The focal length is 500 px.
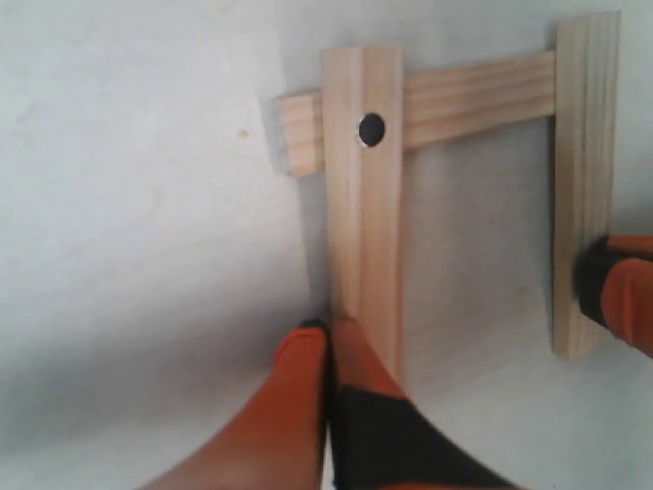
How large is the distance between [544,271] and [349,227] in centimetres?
8.7

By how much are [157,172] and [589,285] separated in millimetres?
129

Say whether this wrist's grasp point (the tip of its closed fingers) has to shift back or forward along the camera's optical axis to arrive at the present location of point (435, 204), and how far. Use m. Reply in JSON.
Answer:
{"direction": "forward", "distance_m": 0.024}

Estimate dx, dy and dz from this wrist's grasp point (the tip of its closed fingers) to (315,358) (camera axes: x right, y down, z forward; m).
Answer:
(-0.003, -0.006, -0.025)

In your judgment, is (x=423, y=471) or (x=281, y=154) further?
(x=281, y=154)

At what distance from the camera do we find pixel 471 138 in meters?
0.14

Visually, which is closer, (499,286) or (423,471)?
(423,471)

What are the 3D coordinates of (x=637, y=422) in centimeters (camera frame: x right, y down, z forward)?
(12.9, 8.3, 20.9)

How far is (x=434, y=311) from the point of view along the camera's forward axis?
0.15 m

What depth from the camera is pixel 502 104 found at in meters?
0.14

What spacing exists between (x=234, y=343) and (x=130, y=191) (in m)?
0.04

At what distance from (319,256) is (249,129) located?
0.123 feet

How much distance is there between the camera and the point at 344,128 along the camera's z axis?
10.7 cm

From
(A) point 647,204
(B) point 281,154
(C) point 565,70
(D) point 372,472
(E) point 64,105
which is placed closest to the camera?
(D) point 372,472

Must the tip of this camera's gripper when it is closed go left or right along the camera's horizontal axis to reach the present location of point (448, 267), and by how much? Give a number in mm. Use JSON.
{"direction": "right", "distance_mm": 35}

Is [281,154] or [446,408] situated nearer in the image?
[281,154]

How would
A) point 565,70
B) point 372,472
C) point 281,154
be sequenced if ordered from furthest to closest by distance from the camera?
point 565,70 > point 281,154 > point 372,472

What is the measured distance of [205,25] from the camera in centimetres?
10.9

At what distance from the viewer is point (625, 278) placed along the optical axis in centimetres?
14.0

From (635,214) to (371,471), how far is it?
16.6 centimetres

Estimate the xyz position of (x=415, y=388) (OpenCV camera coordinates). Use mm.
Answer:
(27, 50, 152)

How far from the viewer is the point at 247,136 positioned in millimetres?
117

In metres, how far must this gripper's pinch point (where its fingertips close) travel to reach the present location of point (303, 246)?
0.03

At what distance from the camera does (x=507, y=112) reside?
13.7cm

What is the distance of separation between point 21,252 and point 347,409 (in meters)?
0.07

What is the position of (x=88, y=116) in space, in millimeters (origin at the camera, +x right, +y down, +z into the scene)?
(-48, -21, 102)

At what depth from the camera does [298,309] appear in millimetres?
131
